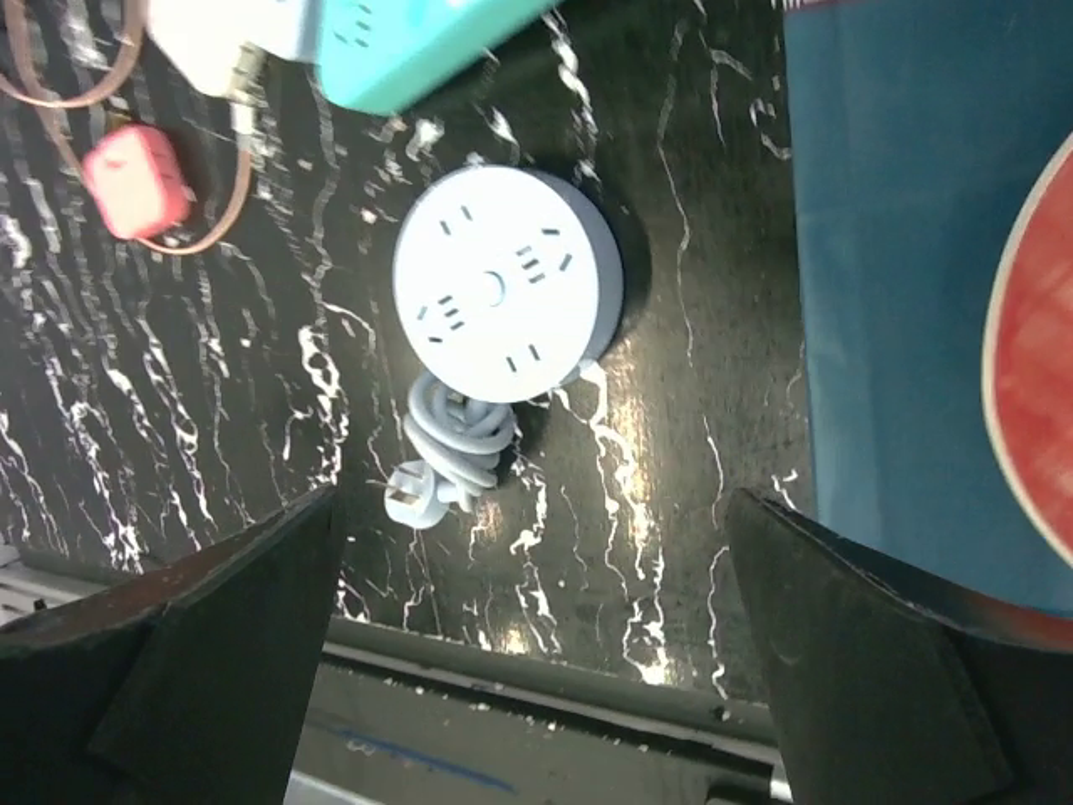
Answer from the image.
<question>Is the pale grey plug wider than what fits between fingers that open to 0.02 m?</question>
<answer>yes</answer>
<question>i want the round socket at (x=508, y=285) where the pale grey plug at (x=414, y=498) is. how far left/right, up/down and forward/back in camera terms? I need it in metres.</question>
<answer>0.052 m left, 0.098 m down, 0.064 m forward</answer>
